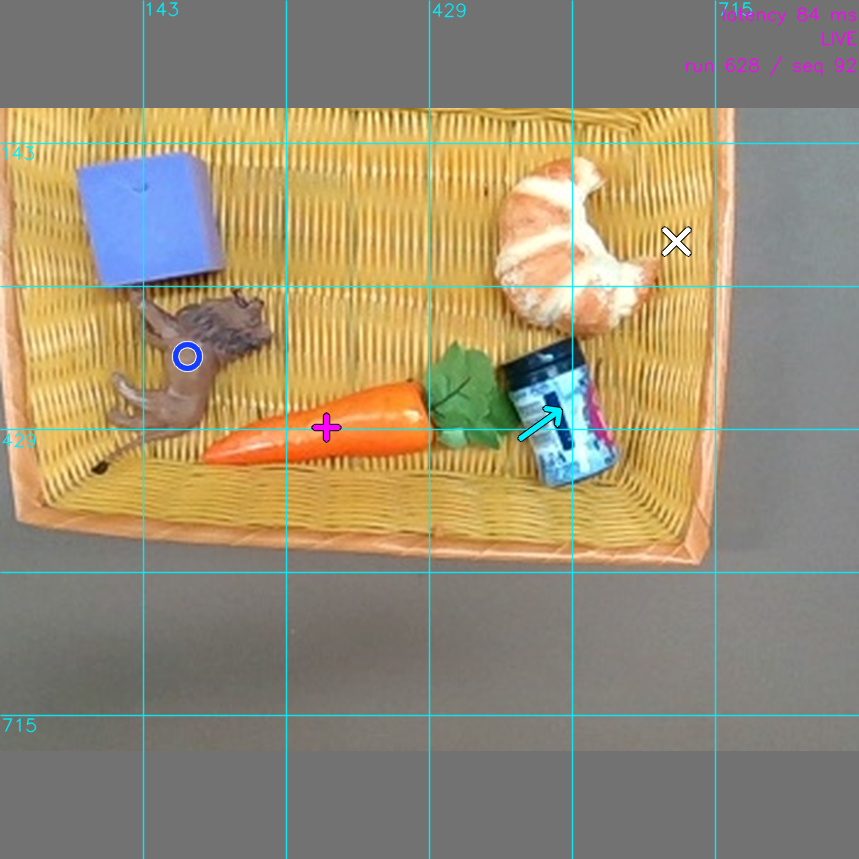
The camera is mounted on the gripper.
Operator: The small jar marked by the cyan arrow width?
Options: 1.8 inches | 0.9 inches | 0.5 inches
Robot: 1.8 inches
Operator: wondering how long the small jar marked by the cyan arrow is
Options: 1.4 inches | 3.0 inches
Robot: 3.0 inches
